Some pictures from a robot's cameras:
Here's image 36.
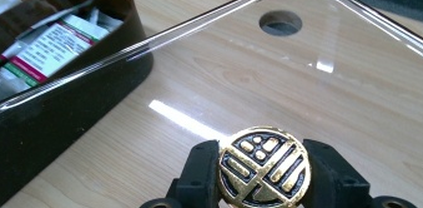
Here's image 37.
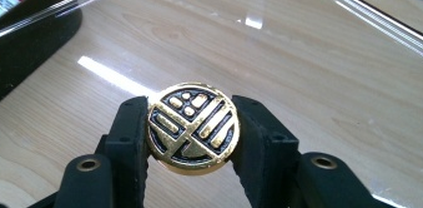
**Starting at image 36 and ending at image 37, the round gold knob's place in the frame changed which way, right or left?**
left

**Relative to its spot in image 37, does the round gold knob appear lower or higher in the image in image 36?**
lower

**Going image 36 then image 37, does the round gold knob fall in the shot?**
no

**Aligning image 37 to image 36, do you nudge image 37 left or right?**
right

